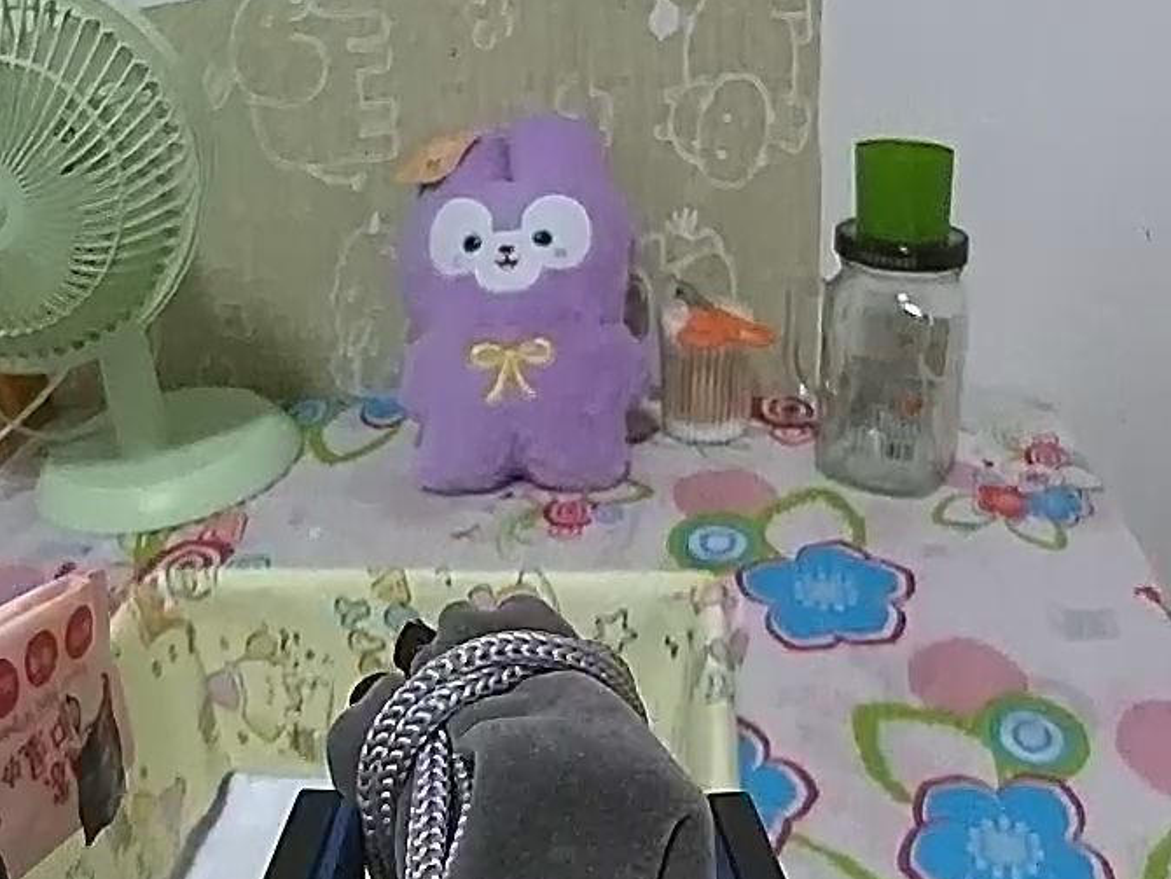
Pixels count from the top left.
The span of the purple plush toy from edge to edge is 12.5 centimetres.
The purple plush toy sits 57.5 centimetres from the camera.
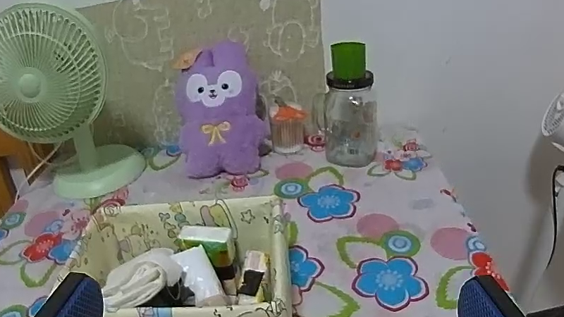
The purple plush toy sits 66.9 centimetres from the camera.
